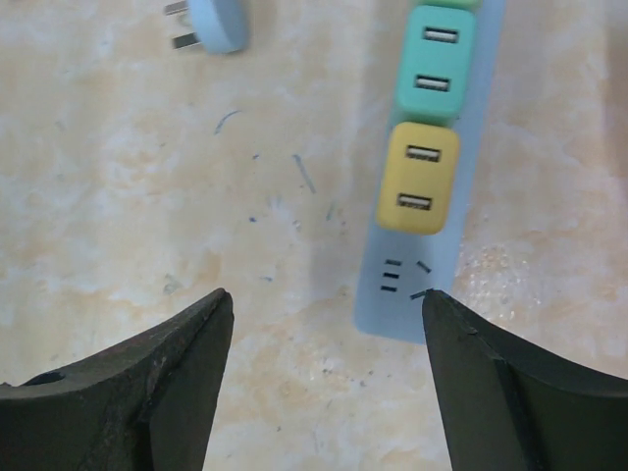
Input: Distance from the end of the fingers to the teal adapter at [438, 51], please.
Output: Looks like 0.097 m.
